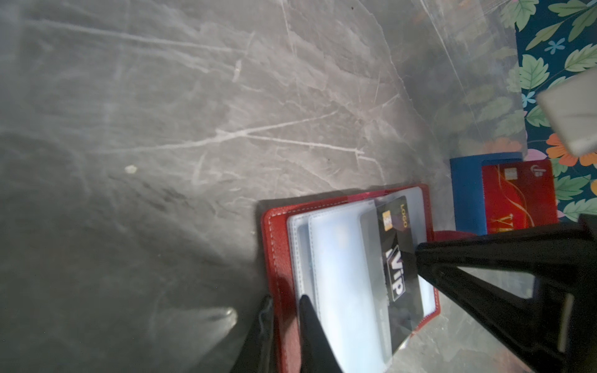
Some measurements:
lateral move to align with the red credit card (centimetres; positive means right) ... 21.5
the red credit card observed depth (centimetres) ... 19.5
